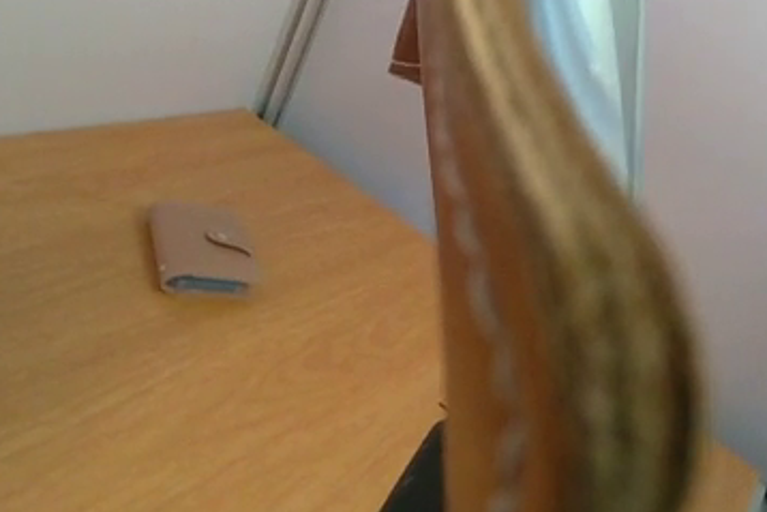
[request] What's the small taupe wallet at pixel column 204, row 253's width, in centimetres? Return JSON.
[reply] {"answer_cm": 8.1}
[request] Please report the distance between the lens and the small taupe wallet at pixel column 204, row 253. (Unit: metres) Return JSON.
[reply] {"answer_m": 0.688}
